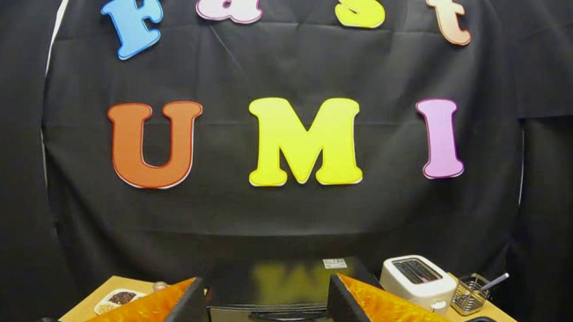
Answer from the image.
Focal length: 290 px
distance from camera to the white toaster @ (417, 281), in inches? Round it. Answer in a sentence.
Answer: Relative to the camera, the white toaster @ (417, 281) sits at a depth of 19 in.
Is it more than 20 in from the camera to the electric oven @ (276, 318)?
Answer: no
Can you tell me whether the point at (443, 311) or the point at (423, 240) is closer to the camera? Answer in a sentence.
Answer: Of the point at (423, 240) and the point at (443, 311), the one nearer the lens is the point at (443, 311).
Please tell me the depth of the point at (245, 199) as seen from the camera. Answer in inches. Round it. Answer in a sentence.
Answer: Along the camera's viewing axis, the point at (245, 199) is 31 in out.
Can you tell how far the point at (298, 204) is from the camera, in inches? Round it. Answer in a sentence.
Answer: The depth at the point at (298, 204) is 31 in.
